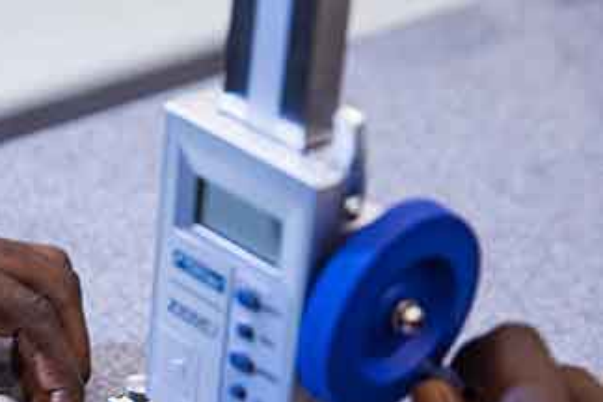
Question: What length does the blue hand wheel have?
Answer: 8.0 centimeters.

Question: What's the z-distance of the gray control panel from the camera?
Answer: 100.6 centimeters.

